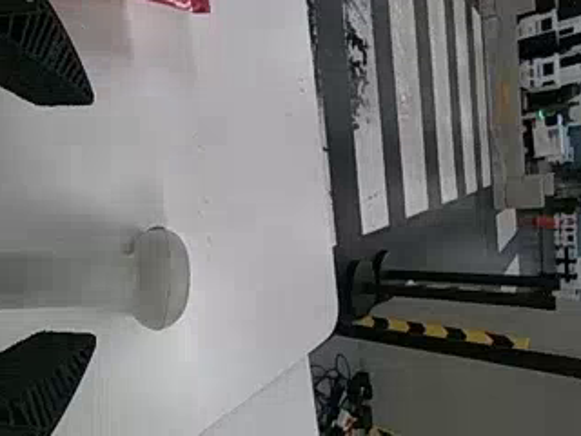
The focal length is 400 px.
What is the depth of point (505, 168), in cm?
569.6
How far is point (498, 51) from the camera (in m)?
5.730
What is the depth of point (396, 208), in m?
2.731
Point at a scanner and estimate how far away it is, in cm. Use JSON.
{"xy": [160, 278], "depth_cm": 23.1}
